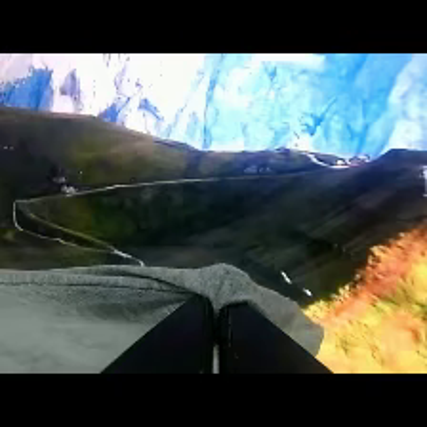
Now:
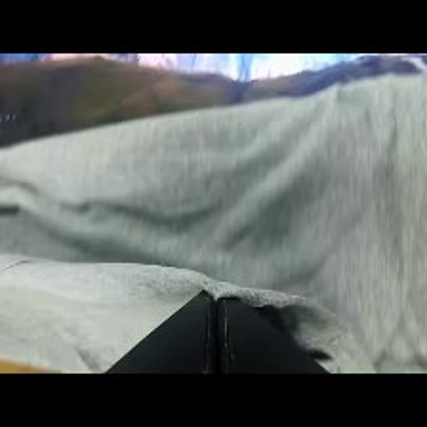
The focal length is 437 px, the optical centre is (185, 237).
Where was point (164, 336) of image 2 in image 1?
on the gripper
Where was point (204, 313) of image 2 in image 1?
on the gripper
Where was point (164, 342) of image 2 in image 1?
on the gripper
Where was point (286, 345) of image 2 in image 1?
on the gripper
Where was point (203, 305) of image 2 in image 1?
on the gripper
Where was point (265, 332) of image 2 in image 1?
on the gripper
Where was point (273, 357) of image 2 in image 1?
on the gripper
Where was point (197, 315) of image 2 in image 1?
on the gripper
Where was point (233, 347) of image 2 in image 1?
on the gripper
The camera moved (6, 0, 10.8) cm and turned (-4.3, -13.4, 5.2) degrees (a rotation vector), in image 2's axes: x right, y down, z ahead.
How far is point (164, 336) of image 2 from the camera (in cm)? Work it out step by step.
Match in image 1: it moves with the camera, so can't triangulate
Depth by eye: about 12.1 cm
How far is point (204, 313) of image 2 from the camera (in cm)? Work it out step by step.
Match in image 1: it moves with the camera, so can't triangulate
Depth by eye: about 13.6 cm
